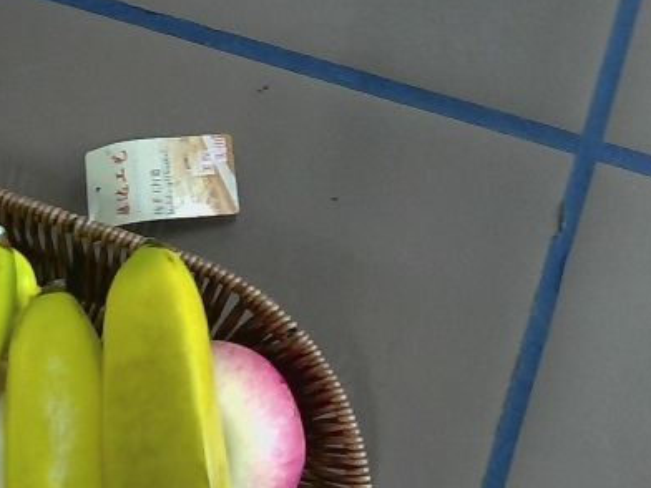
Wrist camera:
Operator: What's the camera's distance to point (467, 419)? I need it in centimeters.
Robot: Roughly 36.3cm
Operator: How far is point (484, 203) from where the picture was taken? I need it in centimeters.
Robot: Roughly 37.4cm
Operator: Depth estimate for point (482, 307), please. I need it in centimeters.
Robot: Roughly 36.9cm
